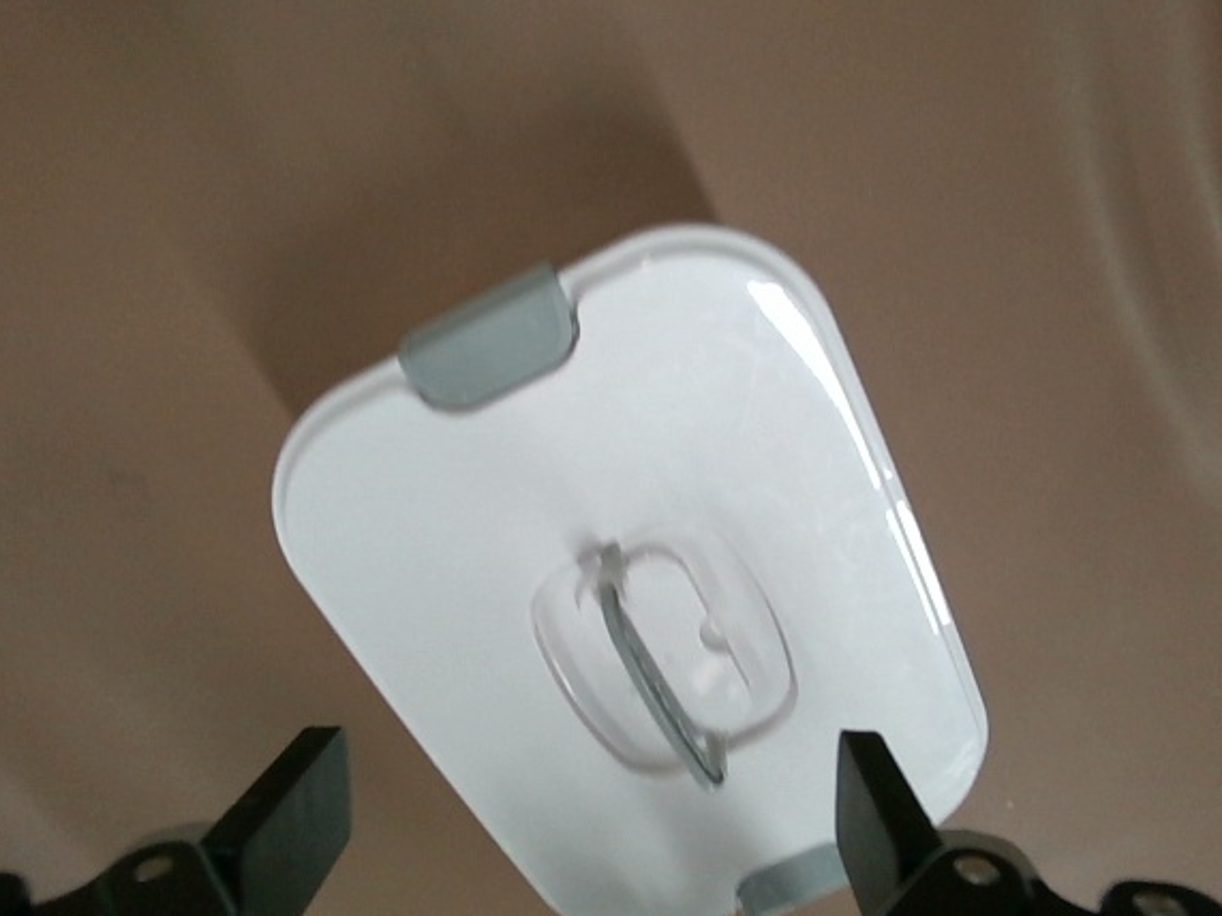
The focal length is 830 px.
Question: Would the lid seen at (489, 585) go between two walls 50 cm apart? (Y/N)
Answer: Y

